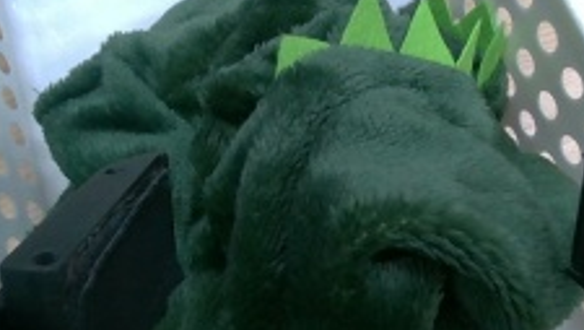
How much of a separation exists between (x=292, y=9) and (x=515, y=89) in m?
0.074

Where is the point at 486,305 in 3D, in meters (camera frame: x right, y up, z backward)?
(0.032, -0.023, -0.092)

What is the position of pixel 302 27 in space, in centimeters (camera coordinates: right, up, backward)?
(0.3, 3.2, -13.0)

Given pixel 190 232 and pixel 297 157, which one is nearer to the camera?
pixel 297 157

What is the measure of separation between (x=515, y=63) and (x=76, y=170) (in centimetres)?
13.4

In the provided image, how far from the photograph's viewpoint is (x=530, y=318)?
0.302 feet

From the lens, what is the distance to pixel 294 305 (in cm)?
9.4

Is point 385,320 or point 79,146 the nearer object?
point 385,320

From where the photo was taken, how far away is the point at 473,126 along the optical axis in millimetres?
108

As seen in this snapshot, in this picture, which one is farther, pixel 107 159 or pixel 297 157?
pixel 107 159

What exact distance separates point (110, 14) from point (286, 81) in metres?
0.131

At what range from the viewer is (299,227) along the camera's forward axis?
0.310ft

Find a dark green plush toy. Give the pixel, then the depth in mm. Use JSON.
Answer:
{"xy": [338, 193], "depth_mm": 89}

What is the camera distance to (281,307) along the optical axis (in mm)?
102

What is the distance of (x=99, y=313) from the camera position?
0.234ft

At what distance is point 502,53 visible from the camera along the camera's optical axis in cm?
16.7

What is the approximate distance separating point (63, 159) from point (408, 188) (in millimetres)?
121

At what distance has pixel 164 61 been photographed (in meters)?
0.173
